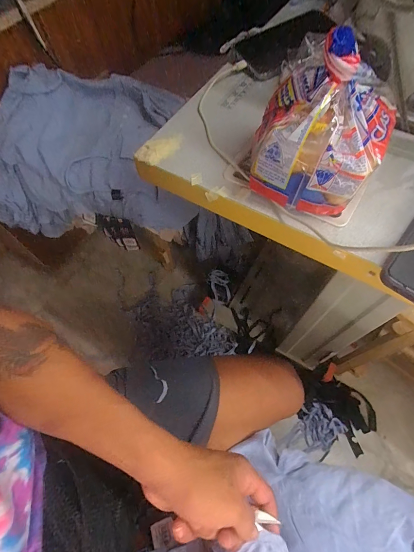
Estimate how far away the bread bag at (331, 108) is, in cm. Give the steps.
Opposite edges: (351, 27), (272, 201)
Real size ≈ 18.2 cm
Size in pixels = √((351 - 272)² + (201 - 27)²) = 191 px
Focal length ≈ 300 px
Depth = focal length · real size / size in pixels = 300 · 18.2 / 191 = 28.6 cm
